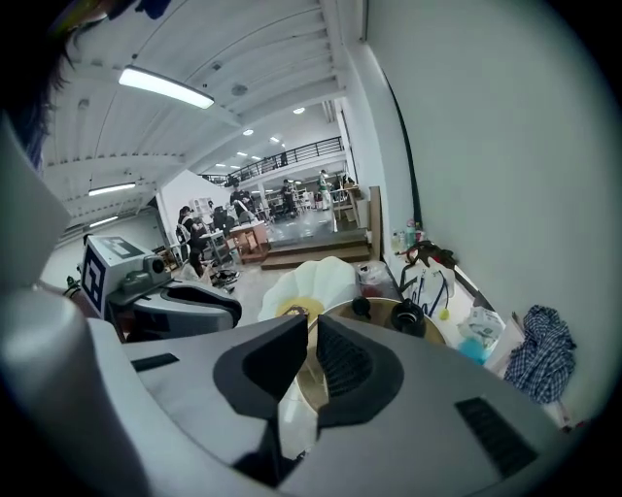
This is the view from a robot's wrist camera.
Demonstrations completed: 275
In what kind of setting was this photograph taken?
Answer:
It was taken in a large indoor space with white walls and a high, lit ceiling.
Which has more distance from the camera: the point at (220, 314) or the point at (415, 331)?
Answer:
the point at (415, 331)
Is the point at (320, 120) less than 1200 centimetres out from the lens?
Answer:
yes
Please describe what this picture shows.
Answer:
The picture is a wide-angle view past a grey gripper with black fingers, showing a pale scalloped object in front of it, assorted belongings along a wall to the right, and people in a large indoor space beyond.
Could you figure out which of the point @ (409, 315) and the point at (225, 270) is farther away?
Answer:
the point at (225, 270)
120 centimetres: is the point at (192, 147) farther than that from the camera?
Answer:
yes
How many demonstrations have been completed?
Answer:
A total of 275 demonstrations have been completed.
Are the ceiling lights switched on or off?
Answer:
The ceiling lights are switched on.
